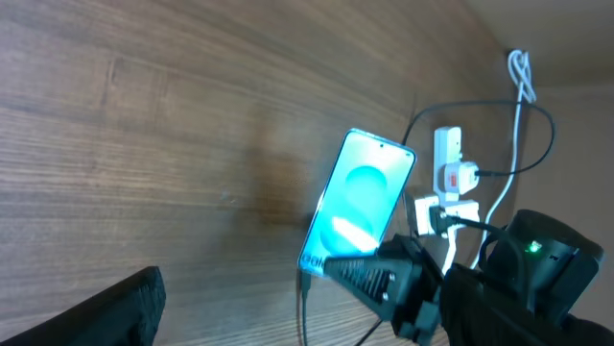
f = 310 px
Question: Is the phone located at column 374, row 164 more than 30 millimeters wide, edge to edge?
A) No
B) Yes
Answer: B) Yes

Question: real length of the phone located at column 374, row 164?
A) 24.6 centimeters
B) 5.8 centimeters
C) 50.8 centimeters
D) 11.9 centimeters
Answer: D) 11.9 centimeters

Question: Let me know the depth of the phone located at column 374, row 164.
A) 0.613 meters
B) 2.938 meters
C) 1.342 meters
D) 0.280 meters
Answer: D) 0.280 meters

